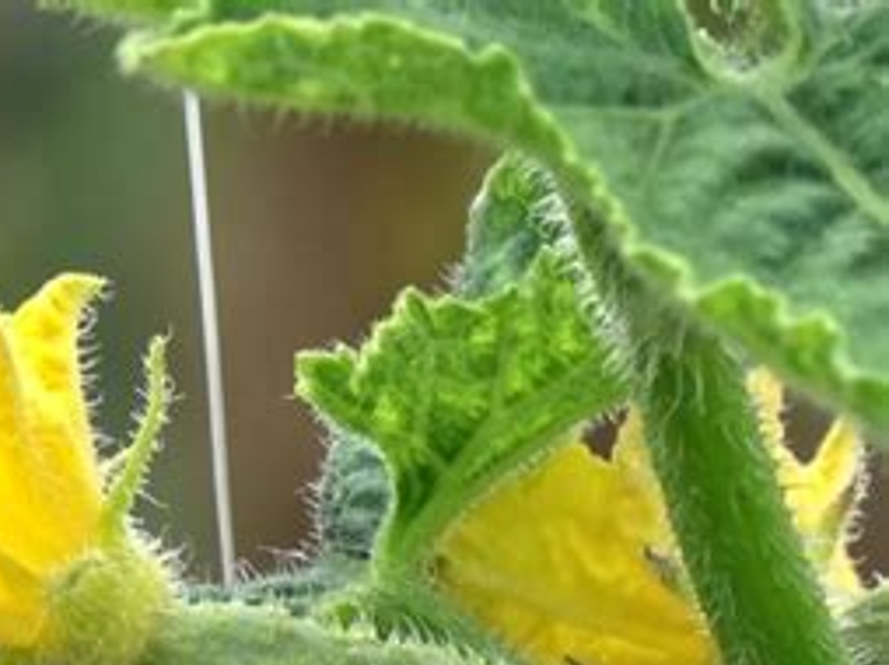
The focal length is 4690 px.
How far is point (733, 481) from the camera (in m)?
0.359
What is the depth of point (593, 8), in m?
0.338
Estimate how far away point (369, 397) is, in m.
0.407
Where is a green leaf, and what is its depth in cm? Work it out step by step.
Location: (470, 372)
Opposite edges: (376, 561), (544, 187)
Size in pixels = sqrt((544 - 376)^2 + (561 - 187)^2) = 410 px
Physical size: about 3.5 cm
Distance = focal length * physical size / size in pixels = 4690 * 3.5 / 410 = 40.0 cm
